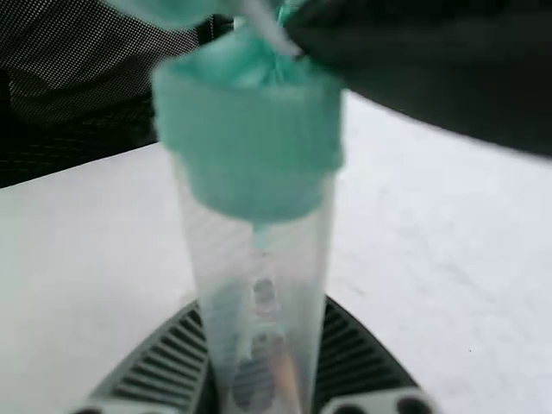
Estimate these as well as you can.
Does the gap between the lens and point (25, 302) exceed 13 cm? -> Yes.
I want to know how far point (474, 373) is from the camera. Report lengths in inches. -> 9.0 in.
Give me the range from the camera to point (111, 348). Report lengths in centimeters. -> 24.4 cm.
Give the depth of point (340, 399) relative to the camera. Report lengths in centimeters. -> 8.1 cm.
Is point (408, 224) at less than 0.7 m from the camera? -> Yes.
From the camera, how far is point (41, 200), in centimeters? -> 34.7 cm.
